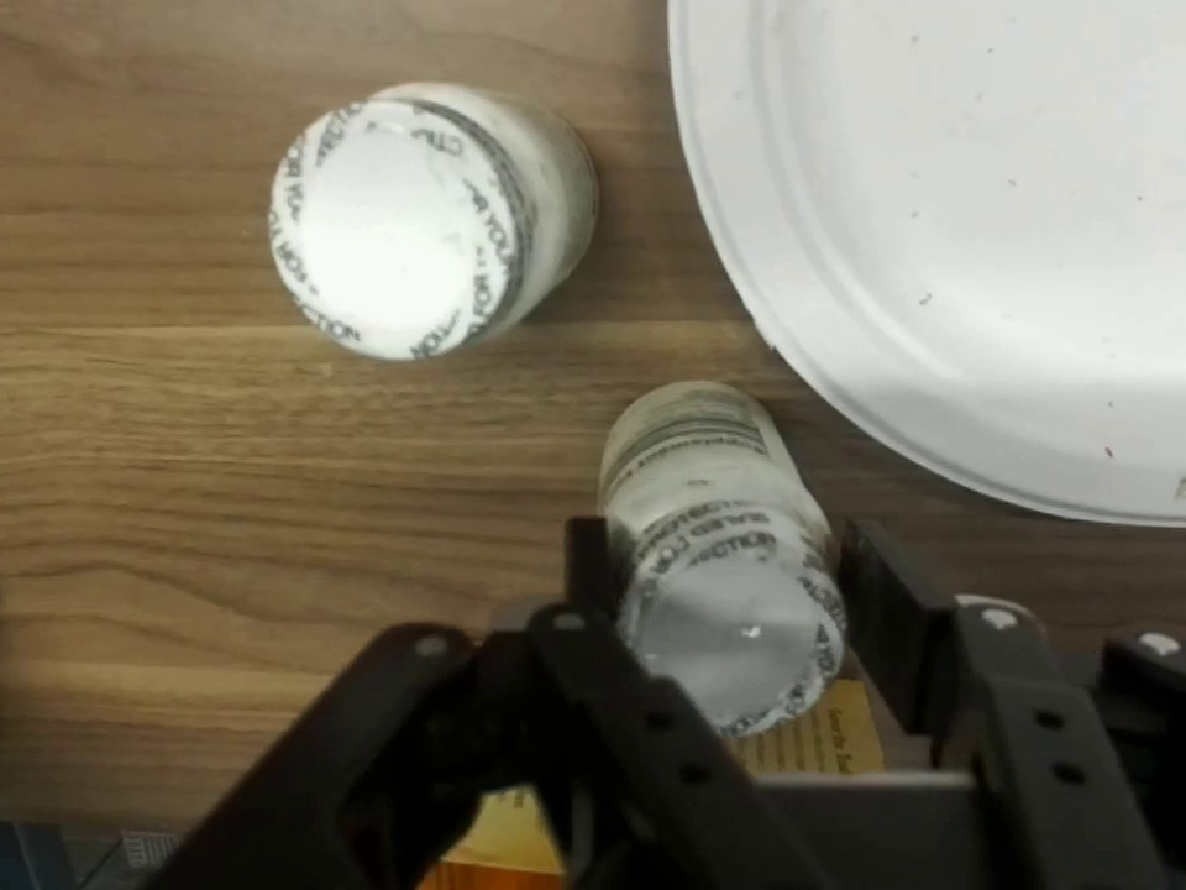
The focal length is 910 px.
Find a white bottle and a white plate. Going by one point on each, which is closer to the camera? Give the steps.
White bottle: at (735, 616), depth ≈ 15.2 cm
White plate: at (1026, 183), depth ≈ 19.7 cm
Compare the depths: 15.2 < 19.7
Closer to the camera: white bottle
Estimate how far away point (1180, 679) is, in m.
0.111
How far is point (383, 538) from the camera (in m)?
0.253
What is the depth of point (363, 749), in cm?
9.8
